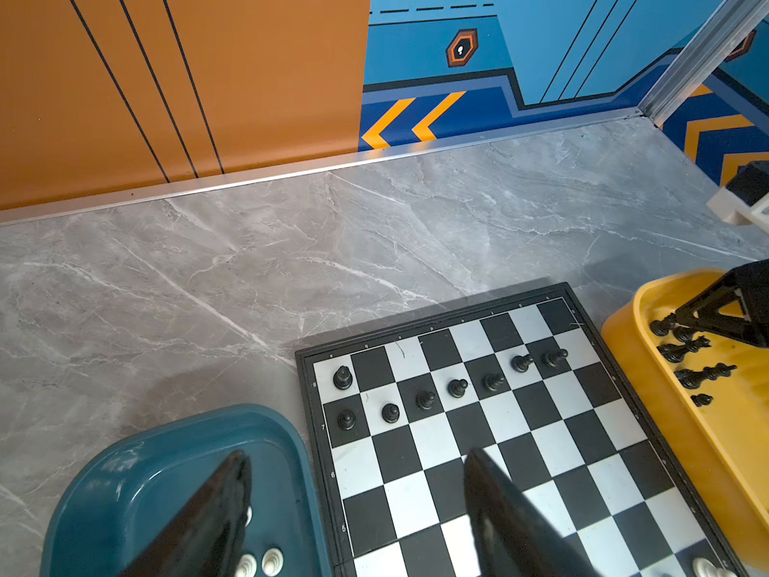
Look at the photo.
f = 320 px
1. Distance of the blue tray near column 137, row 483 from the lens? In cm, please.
26.2 cm
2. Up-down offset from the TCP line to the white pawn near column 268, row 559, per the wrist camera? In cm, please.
20.2 cm down
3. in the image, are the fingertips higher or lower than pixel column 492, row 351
lower
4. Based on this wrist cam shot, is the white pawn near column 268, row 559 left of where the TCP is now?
yes
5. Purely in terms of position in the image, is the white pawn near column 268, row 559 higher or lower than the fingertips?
lower
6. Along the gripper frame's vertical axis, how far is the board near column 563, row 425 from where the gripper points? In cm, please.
15.7 cm down
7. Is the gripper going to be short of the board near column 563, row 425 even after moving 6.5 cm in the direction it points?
yes
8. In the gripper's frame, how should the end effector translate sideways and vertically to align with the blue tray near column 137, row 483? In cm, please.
17.7 cm left and 16.6 cm down
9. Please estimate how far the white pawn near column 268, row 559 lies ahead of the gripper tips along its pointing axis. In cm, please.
7.3 cm
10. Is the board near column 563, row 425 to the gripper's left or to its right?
right
